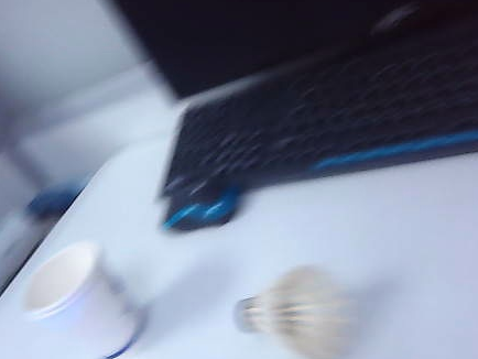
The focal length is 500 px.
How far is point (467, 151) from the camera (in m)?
0.397
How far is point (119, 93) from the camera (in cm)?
74.1
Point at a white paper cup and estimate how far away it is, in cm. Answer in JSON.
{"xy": [82, 301], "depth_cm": 38.1}
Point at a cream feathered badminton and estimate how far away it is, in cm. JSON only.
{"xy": [302, 312], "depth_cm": 35.5}
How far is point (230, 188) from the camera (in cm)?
51.1
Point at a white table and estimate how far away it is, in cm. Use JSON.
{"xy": [451, 262], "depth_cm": 33.7}
